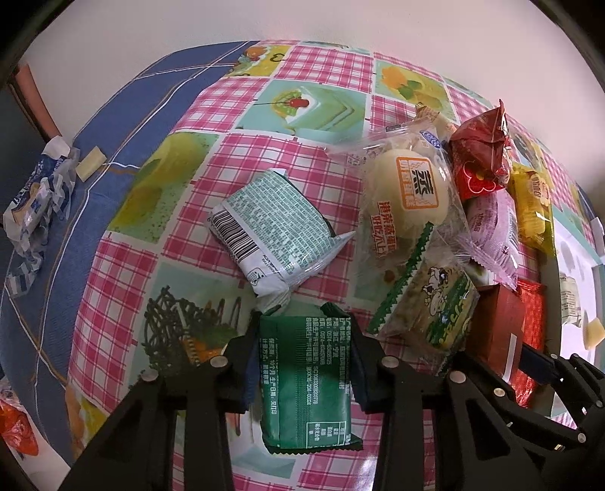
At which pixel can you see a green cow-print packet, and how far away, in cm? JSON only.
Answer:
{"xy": [435, 302], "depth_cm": 10.0}

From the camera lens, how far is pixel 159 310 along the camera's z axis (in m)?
0.125

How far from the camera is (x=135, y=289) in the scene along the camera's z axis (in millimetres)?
128

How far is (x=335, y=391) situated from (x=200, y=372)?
57 mm

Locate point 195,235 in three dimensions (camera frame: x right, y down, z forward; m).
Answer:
(-0.071, -0.016, 0.144)

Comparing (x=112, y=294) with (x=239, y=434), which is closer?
(x=239, y=434)

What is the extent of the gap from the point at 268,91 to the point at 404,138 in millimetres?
176

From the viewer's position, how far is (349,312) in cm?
13.1

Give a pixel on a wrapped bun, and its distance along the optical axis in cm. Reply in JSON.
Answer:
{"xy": [408, 193], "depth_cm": 11.2}

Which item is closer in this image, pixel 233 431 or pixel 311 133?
pixel 233 431

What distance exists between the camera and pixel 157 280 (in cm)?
13.2

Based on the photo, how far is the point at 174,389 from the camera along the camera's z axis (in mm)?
62

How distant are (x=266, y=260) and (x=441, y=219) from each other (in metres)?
0.101

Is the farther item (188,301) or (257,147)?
(257,147)

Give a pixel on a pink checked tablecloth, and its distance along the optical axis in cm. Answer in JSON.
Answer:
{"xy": [182, 287], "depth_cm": 13.2}

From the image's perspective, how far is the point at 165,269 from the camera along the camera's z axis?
0.441 ft

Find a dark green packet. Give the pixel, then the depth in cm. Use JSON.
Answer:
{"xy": [306, 385], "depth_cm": 8.9}

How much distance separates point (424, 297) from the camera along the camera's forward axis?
101 mm

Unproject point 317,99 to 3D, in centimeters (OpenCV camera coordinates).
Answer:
(1.7, -17.1, 20.5)

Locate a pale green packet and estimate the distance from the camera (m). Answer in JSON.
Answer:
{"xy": [272, 227], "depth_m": 0.119}

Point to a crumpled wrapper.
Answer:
(38, 204)

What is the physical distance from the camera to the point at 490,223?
0.121 metres

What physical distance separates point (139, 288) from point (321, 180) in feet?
0.495
